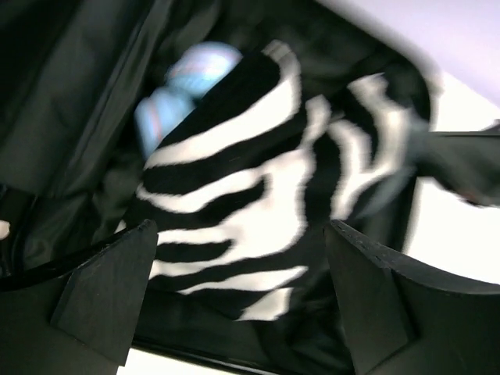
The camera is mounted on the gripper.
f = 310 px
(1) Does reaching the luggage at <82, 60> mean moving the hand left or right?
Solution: left
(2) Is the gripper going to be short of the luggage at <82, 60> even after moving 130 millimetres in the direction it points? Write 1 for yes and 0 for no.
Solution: 1
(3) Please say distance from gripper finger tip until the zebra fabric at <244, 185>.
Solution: 178 millimetres
